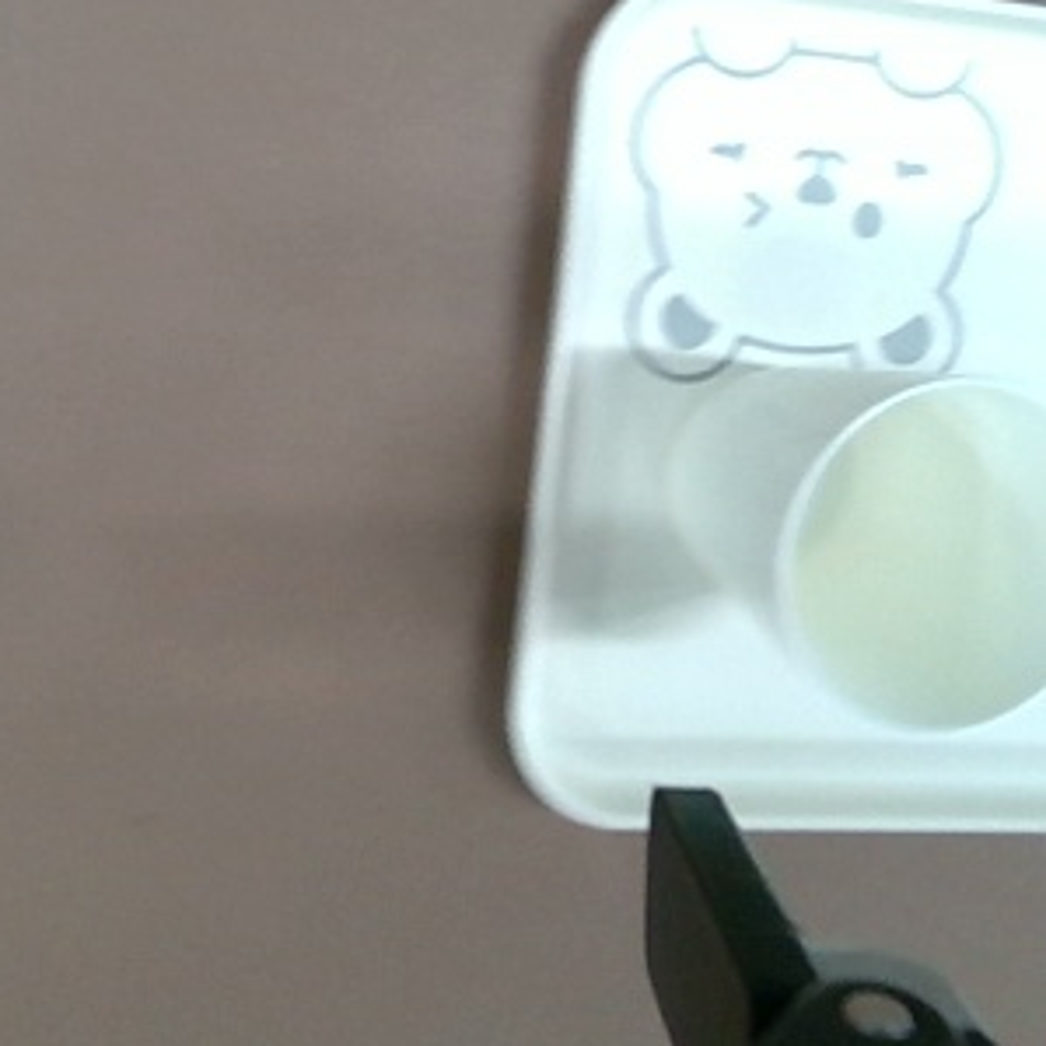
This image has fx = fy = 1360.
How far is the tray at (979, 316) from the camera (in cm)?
36.9
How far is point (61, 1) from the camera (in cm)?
31.5
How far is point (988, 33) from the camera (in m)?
0.348
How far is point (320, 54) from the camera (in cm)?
32.5
